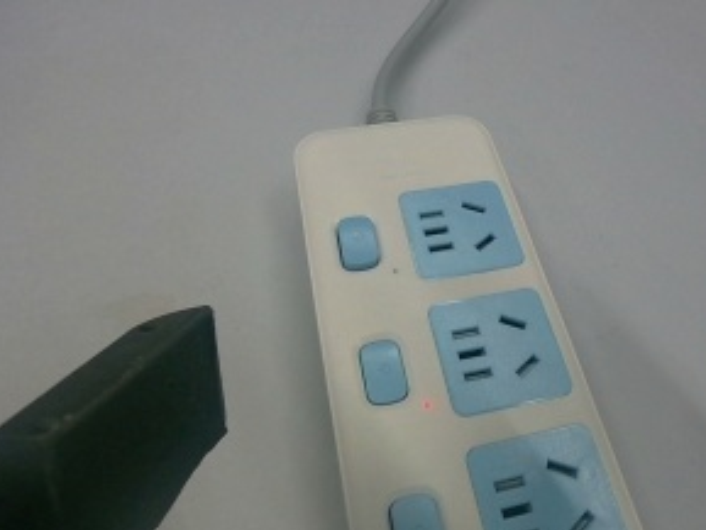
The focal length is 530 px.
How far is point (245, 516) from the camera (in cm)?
15.1
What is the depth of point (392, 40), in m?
0.25
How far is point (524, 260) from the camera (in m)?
0.16
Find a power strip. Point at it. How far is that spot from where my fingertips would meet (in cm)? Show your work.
Where the fingertips would meet: pixel (466, 323), depth ~ 11.2 cm
Power strip: pixel (487, 497), depth ~ 12.9 cm
Ahead = object depth - fingertip depth = 12.9 - 11.2 = 1.7 cm
Right of the fingertips ~ 0.7 cm
Down from the fingertips ~ 4.3 cm
Straight-line distance = sqrt(ahead**2 + right**2 + down**2) = sqrt(1.7**2 + 0.7**2 + 4.3**2) = 4.7 cm
